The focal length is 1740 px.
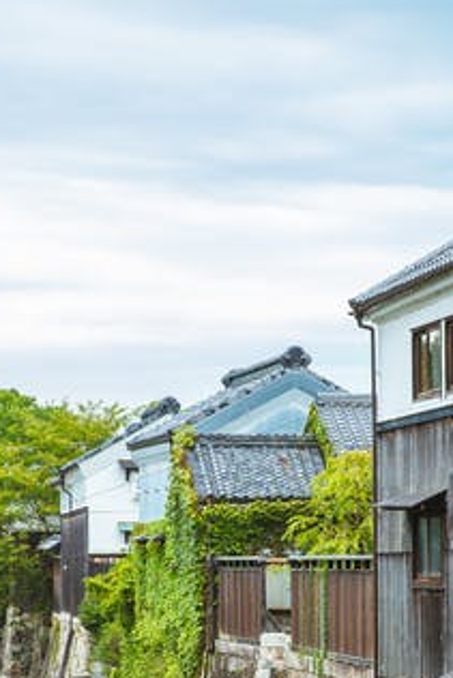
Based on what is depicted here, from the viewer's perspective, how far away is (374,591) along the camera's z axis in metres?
22.6

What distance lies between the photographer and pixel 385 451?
2229 cm

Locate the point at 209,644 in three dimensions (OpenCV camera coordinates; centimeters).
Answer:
(-34, 601, 3390)

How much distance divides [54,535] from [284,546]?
2860 cm

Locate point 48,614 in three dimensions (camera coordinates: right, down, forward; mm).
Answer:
(-6186, 9558, 59920)

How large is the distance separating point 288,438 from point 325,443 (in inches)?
33.2

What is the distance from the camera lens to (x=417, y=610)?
68.3 ft

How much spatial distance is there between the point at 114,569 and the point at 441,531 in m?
23.4

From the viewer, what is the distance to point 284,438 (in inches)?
1463

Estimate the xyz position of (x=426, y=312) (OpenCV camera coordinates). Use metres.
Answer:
(2.38, -0.32, 20.88)

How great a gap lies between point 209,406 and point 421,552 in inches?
929

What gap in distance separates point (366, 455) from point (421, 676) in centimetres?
1088

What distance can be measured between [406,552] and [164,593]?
16.9 metres

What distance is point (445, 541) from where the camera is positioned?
792 inches

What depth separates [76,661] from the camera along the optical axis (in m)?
50.6

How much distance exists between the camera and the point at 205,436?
3612 centimetres

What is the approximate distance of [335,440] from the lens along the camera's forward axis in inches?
1441

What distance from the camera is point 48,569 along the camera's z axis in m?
61.4
